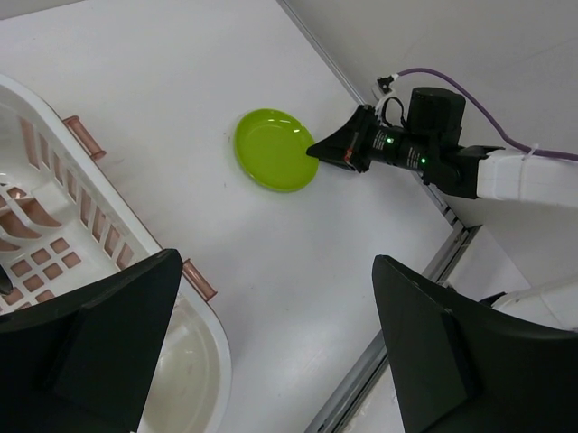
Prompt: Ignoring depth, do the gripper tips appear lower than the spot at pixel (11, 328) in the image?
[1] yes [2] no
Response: 2

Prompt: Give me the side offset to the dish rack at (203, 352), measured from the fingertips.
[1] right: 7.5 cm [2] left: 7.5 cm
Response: 2

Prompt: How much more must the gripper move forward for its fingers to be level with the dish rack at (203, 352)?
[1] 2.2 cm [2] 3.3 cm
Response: 2

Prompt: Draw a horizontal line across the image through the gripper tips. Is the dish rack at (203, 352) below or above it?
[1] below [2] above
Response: 1

